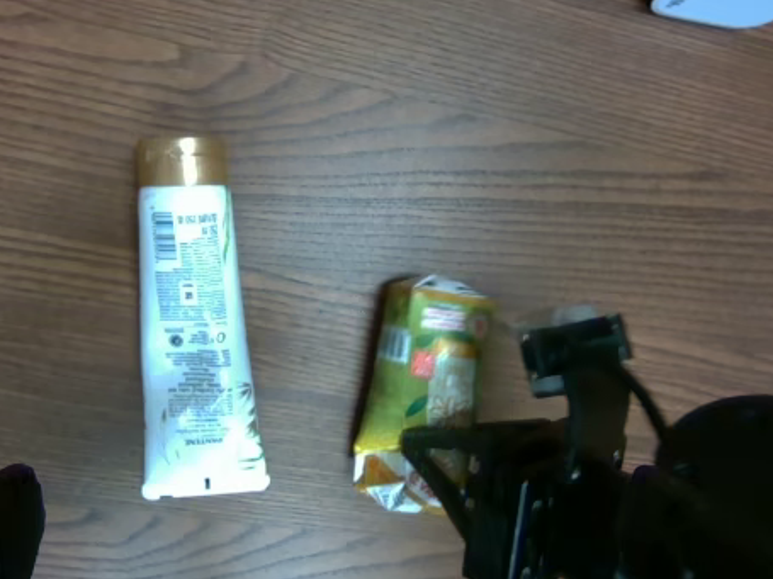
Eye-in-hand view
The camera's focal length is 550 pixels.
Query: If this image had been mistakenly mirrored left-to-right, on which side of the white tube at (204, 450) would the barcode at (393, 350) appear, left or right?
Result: left
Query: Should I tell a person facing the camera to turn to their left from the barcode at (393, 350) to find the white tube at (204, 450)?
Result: no
